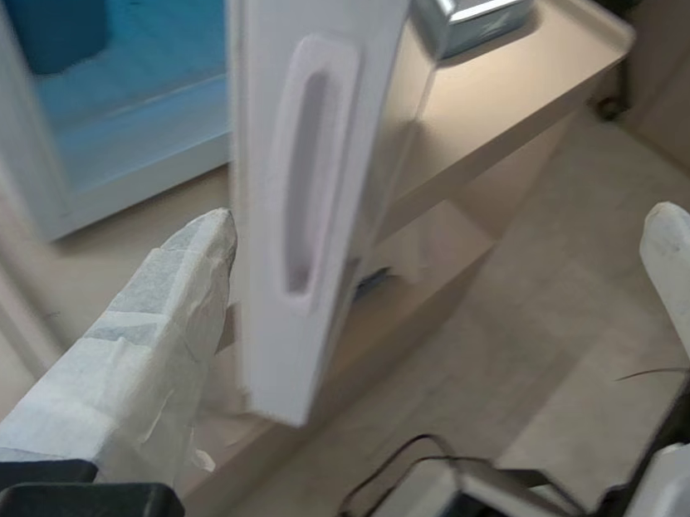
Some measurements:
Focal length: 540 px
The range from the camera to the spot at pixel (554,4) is 0.819 m.
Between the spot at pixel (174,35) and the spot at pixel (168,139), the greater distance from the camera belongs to the spot at pixel (174,35).
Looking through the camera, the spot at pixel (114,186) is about 0.447 m away.
